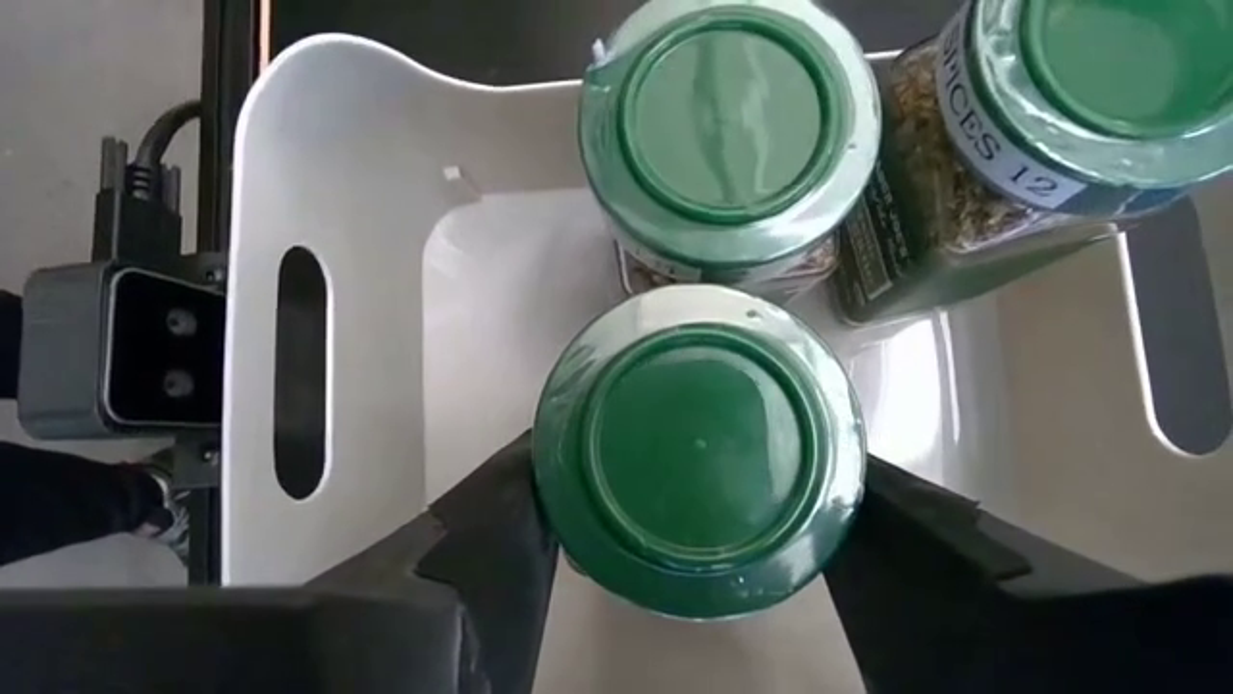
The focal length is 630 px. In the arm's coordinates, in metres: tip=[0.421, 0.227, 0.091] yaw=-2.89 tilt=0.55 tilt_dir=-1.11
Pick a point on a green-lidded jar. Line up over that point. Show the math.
Green-lidded jar: pixel (702, 450)
Where the gripper would land: (686, 457)
Offset right in the picture ~ 0.003 m
Offset up in the picture ~ 0.000 m
Picture right, in the arm's axes = (cos(yaw), sin(yaw)) = (cos(-2.89), sin(-2.89)) = (-0.969, -0.249)
Picture up, in the arm's axes = (-sin(yaw), cos(yaw)) = (0.249, -0.969)
Move = offset right * picture right + offset up * picture up = 0.003 * (-0.969, -0.249) + 0.000 * (0.249, -0.969) = (-0.003, -0.001) m
Goal = tip + move = (0.421, 0.227) + (-0.003, -0.001) = (0.418, 0.226) m
Distance to move = sqrt((-0.003)**2 + (-0.001)**2) = 0.003 m
Lined up before moving (within 0.02 m)? 0.003 < 0.02, so yes
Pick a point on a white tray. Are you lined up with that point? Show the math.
White tray: pixel (357, 230)
Where the gripper would land: (686, 457)
Offset right in the picture ~ -0.088 m
Offset up in the picture ~ 0.059 m
Picture right, in the arm's axes = (cos(yaw), sin(yaw)) = (cos(-2.89), sin(-2.89)) = (-0.969, -0.249)
Picture up, in the arm's axes = (-sin(yaw), cos(yaw)) = (0.249, -0.969)
Move = offset right * picture right + offset up * picture up = -0.088 * (-0.969, -0.249) + 0.059 * (0.249, -0.969) = (0.100, -0.035) m
Goal = tip + move = (0.421, 0.227) + (0.100, -0.035) = (0.521, 0.192) m
Distance to move = sqrt(0.100**2 + (-0.035)**2) = 0.106 m
Lined up (within 0.02 m)? 0.106 >= 0.02, so no
